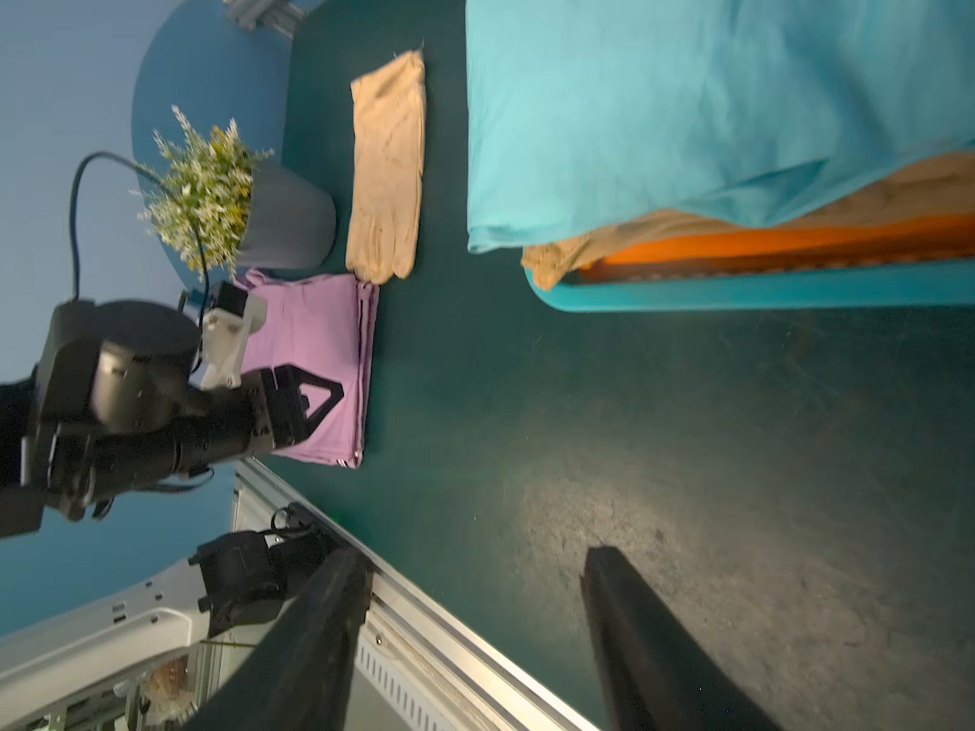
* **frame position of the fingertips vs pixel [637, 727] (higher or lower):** Higher
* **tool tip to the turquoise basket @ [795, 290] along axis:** 10.2 centimeters
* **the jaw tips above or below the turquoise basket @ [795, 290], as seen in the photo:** Below
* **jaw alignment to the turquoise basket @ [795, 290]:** Right 13.2 centimeters, up 3.5 centimeters
